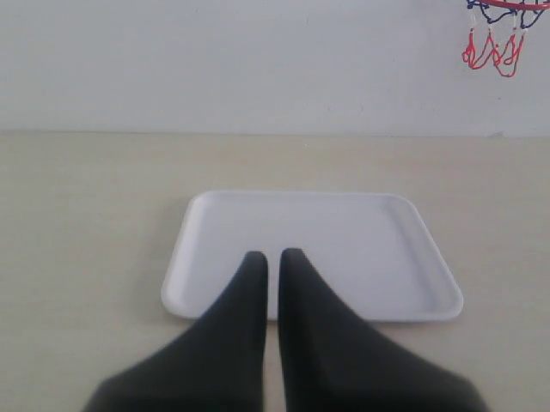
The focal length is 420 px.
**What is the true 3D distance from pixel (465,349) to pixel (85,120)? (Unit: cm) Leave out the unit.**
60.0

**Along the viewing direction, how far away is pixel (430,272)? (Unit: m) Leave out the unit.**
0.395

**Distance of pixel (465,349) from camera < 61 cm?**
yes

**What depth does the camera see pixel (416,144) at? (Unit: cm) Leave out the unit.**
65.1

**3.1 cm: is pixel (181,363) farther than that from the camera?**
yes

